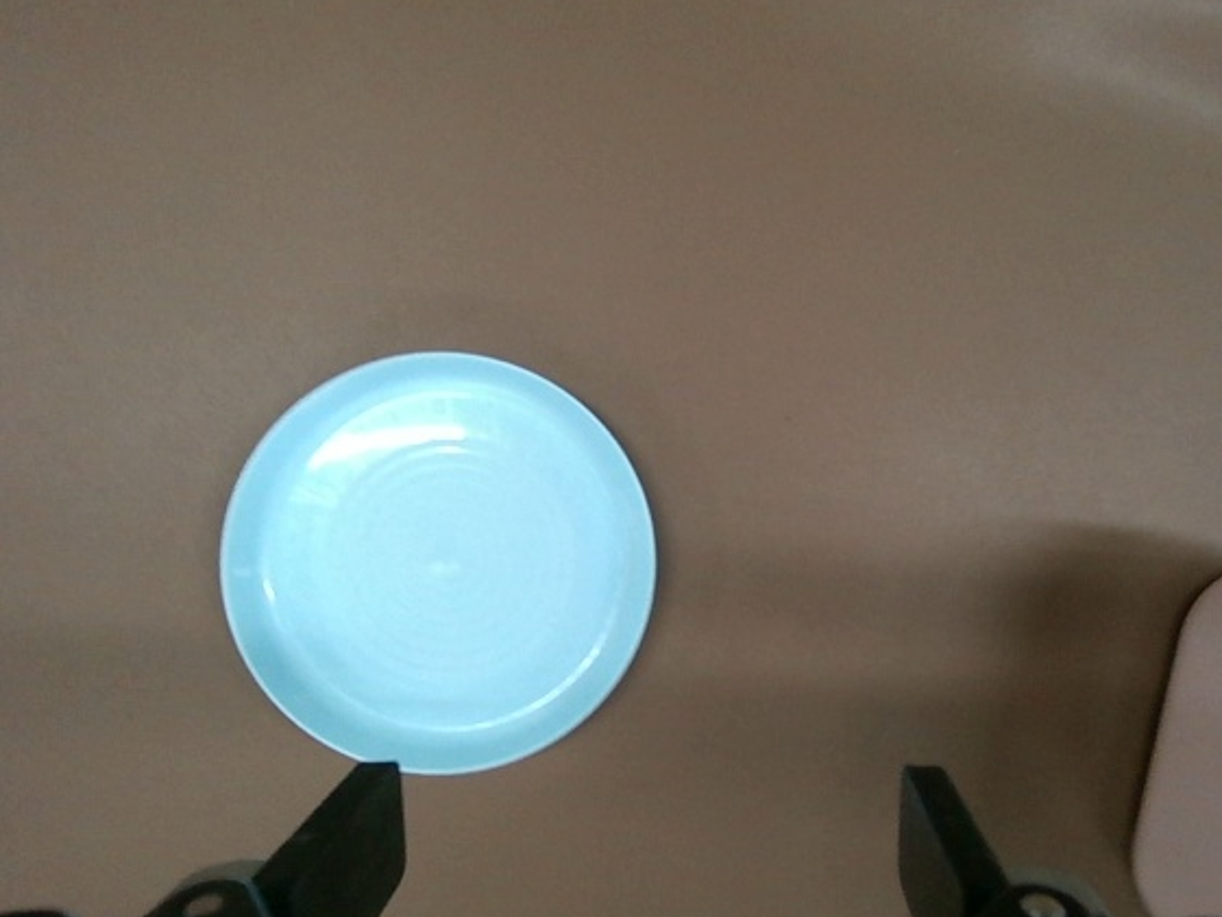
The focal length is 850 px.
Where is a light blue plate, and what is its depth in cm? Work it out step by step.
Pixel: (438, 528)
Endpoints: (223, 563), (654, 563)
Size in pixels = 654 - 223 = 431 px
True size: about 18.6 cm
Depth = focal length * true size / size in pixels = 850 * 18.6 / 431 = 36.7 cm
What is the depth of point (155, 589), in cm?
37.1
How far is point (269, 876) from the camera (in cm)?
11.6
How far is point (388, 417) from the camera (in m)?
0.377
